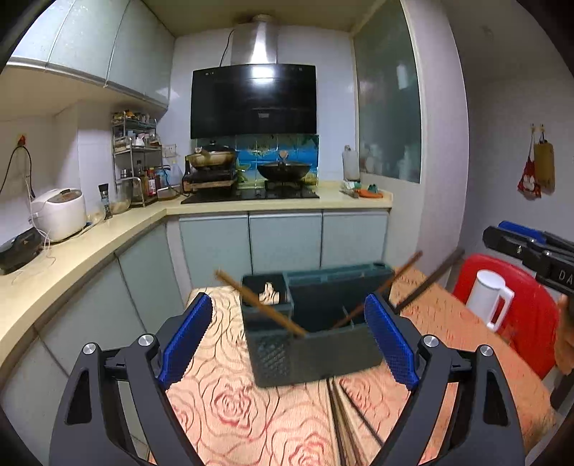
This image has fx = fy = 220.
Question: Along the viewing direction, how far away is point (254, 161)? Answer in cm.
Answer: 148.1 cm

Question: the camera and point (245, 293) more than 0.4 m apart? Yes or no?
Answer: no

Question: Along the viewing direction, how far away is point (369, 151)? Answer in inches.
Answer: 51.9 in

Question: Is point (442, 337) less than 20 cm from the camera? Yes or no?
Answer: no

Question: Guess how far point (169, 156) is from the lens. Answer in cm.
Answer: 138.3 cm

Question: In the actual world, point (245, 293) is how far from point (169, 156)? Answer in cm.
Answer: 159.4 cm

